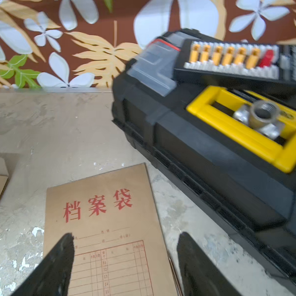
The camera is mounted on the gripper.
Q: I want to touch the black toolbox seen at (234, 128). How should I move, in my own frame in mm? Tell me briefly.
A: Travel 126 millimeters to the right, 20 millimeters up and 120 millimeters forward.
